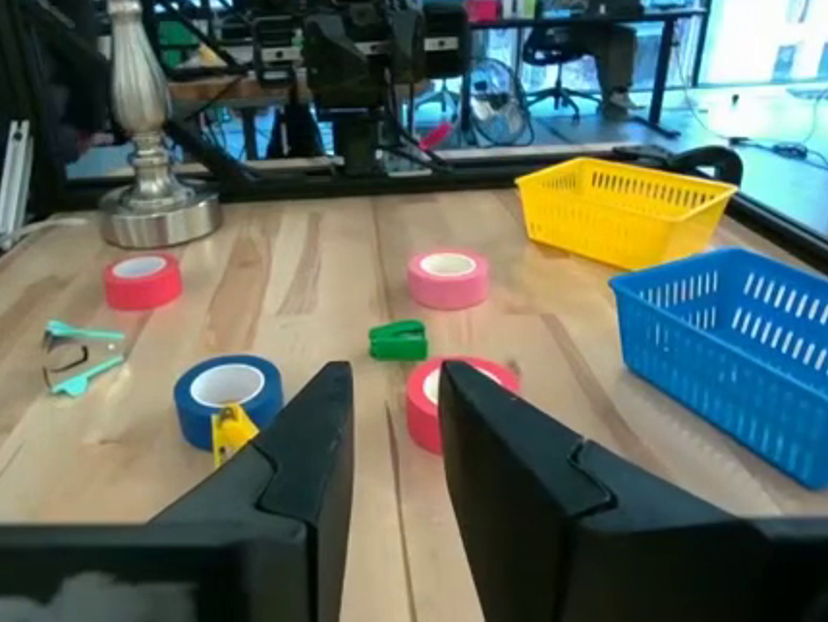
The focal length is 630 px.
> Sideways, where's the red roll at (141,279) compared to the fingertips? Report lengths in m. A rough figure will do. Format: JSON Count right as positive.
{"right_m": -0.17}
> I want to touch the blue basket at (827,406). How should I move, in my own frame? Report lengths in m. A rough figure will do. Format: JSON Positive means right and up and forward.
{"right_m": 0.20, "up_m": -0.09, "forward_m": 0.14}
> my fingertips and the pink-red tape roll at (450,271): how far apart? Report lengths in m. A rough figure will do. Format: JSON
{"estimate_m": 0.39}
